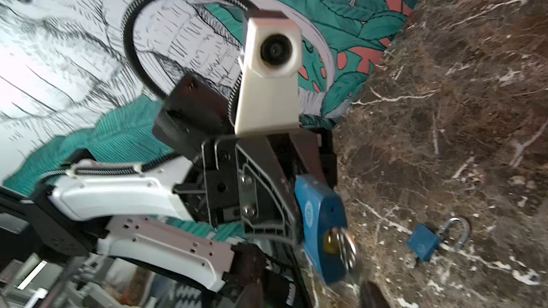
**To reach the silver key at <344, 246>, which is stationary, would the smaller blue padlock at <423, 246> move closer to the camera or farther from the camera?**
closer

**are the fingers sitting to the left of the smaller blue padlock at <423, 246>?**
yes

**hand right of the silver key at <344, 246>?**
no

